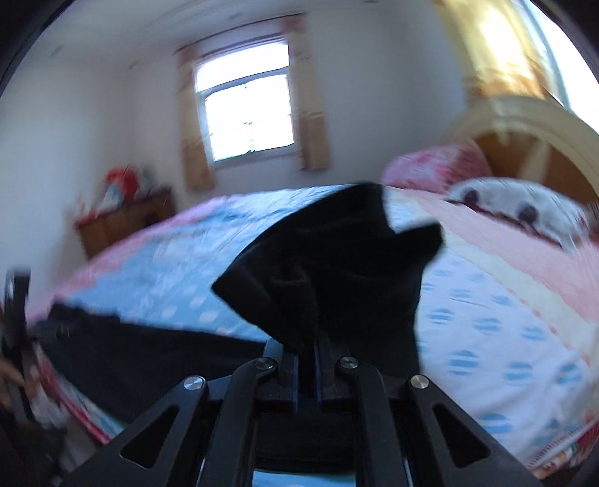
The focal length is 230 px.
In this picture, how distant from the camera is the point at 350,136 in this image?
2123 mm

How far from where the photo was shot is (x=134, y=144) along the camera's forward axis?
223.5cm

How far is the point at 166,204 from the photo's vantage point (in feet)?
7.788

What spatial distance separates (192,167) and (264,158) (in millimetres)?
838

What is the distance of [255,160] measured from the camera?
91.41 inches

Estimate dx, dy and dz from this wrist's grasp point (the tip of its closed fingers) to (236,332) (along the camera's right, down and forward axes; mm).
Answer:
(-86, 60, 150)

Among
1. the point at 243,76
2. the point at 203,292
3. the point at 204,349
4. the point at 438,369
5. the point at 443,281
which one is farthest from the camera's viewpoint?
the point at 243,76

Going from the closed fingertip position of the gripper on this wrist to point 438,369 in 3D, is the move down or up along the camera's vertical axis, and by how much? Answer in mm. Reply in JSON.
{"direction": "down", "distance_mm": 59}

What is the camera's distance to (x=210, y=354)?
0.237 metres

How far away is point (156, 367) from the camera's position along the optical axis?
8.44 inches

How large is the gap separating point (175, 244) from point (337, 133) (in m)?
2.052

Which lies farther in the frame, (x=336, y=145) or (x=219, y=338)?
(x=336, y=145)

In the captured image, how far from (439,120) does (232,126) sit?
2.158 meters

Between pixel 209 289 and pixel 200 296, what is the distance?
2.4 cm

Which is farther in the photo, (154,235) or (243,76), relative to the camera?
(243,76)

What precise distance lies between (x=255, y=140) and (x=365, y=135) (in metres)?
1.200

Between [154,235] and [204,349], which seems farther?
[154,235]

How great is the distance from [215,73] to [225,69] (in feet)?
0.413

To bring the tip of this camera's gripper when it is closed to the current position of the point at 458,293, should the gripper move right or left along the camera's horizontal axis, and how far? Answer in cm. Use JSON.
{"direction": "right", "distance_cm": 20.0}

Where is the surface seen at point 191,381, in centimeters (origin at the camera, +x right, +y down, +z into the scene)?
(-3.7, 4.1, 6.2)

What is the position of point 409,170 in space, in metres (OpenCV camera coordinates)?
(0.604, -0.492, 1.133)

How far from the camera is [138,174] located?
2.202 meters

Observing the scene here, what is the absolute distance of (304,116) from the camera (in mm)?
1971

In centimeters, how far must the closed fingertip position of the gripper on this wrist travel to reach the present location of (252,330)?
17.5

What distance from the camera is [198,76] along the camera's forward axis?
1.892m

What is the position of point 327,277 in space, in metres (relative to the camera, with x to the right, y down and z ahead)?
(0.012, 0.009, 0.108)

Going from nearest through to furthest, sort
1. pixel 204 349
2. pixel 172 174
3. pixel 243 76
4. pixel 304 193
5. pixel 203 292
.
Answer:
pixel 204 349 → pixel 203 292 → pixel 304 193 → pixel 243 76 → pixel 172 174
